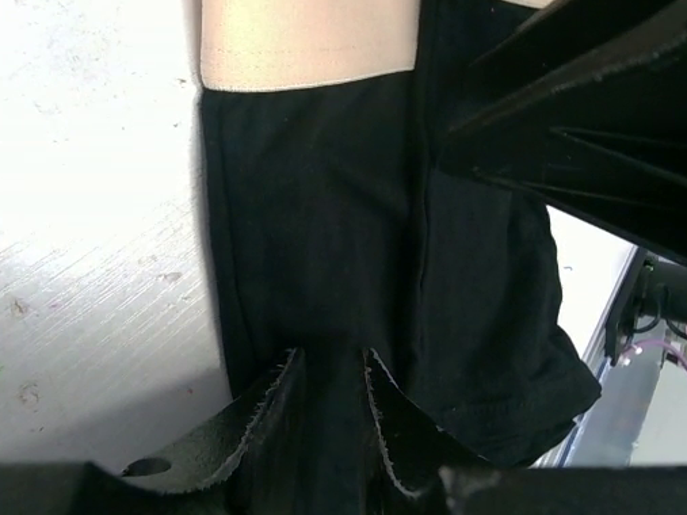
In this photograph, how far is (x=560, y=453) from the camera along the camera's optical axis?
45.5 centimetres

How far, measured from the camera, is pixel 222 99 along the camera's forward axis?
0.372 ft

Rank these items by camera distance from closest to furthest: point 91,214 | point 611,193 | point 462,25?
point 91,214 → point 611,193 → point 462,25

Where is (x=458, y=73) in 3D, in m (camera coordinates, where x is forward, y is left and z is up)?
(0.175, -0.038, 0.061)

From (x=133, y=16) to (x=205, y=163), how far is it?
3.1 centimetres

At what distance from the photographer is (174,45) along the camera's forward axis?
0.105 metres

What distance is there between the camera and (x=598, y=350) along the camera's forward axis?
1.673 ft

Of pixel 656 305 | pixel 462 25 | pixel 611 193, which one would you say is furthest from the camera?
pixel 656 305

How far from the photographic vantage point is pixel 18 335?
9.2 centimetres

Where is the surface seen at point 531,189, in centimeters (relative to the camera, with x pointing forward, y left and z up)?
(15.2, -5.5, 2.0)

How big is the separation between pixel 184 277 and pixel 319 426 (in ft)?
0.217

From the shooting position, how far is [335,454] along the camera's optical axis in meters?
0.162

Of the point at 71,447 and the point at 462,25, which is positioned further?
the point at 462,25

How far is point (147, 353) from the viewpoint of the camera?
0.113 m

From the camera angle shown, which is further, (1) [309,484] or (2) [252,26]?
(1) [309,484]

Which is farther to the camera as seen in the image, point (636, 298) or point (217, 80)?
point (636, 298)

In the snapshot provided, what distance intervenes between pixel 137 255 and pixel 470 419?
165 millimetres

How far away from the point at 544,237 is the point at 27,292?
22.0 cm

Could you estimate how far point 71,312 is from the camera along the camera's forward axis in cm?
9.9

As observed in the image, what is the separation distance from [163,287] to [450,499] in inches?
3.67

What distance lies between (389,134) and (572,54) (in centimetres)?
6.0

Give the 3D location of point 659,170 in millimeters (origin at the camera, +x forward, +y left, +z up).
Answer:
(128, -78, 22)

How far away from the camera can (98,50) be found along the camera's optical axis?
3.69 inches
